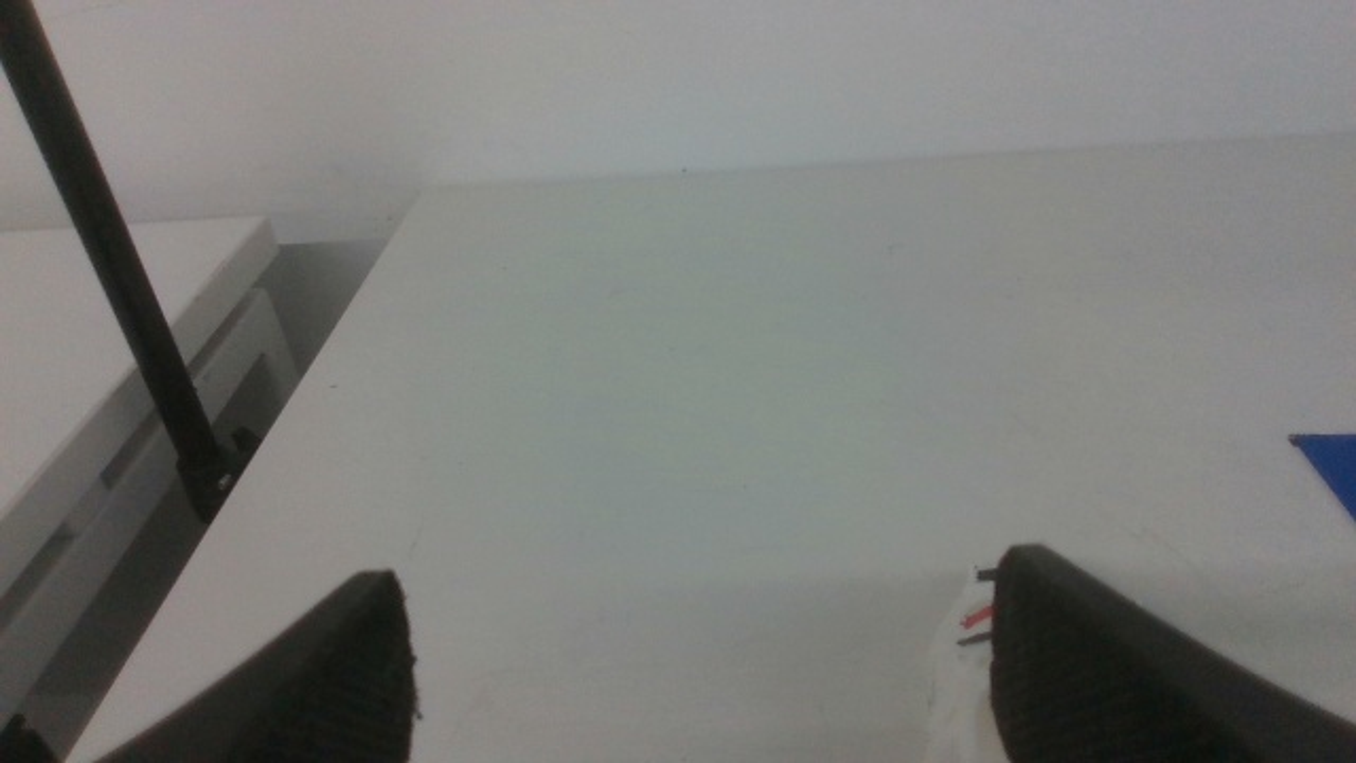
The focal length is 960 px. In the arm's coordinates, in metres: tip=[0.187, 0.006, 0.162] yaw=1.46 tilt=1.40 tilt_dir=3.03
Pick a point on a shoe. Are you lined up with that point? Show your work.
Shoe: pixel (965, 658)
Where the gripper would land if lowered straight down: below the image
Gap right in the image ≈ 0.072 m
Gap up in the image ≈ 0.112 m
Image right, in the arm's axes = (cos(yaw), sin(yaw)) = (cos(1.46), sin(1.46)) = (0.111, 0.994)
Image up, in the arm's axes = (-sin(yaw), cos(yaw)) = (-0.994, 0.111)
Move = gap right × image right + gap up × image up = 0.072 × (0.111, 0.994) + 0.112 × (-0.994, 0.111) = (-0.103, 0.084) m
Goal = tip + move = (0.187, 0.006) + (-0.103, 0.084) = (0.084, 0.090) m
Length of the move = √((-0.103)² + 0.084²) = 0.133 m
Lined up (within 0.02 m)? 0.133 ≥ 0.02, so no
